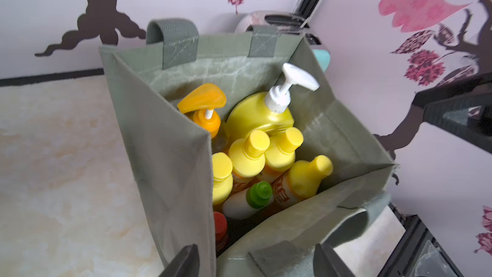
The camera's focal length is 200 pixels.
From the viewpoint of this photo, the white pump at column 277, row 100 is 295mm away.
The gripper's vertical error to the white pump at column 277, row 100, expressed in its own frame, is 6mm up.
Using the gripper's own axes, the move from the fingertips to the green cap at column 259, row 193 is 6mm right, 90mm down and 150mm forward.
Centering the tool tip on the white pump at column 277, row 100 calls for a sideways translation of 33mm right.
